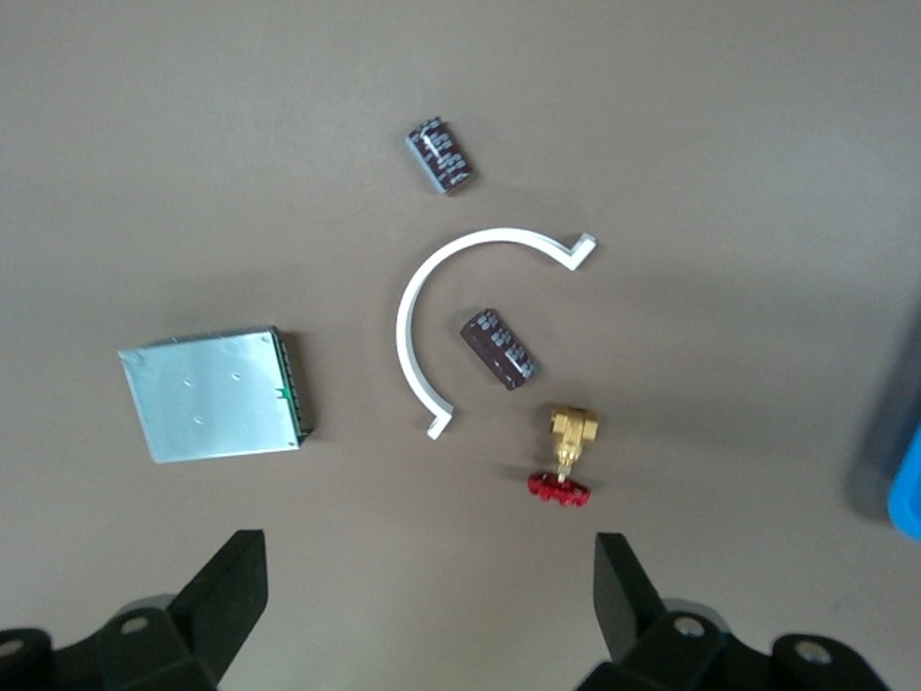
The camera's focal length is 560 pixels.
Input: Reading this photo left to right like a line of text, which comes first, the white curved bracket near [407, 313] or the red handwheel near [559, 491]?
Output: The white curved bracket
Input: From which side of the photo should a sideways-moving cover start so that the white curved bracket near [407, 313] stays visible longer than the red handwheel near [559, 491], right or left?
Output: Right
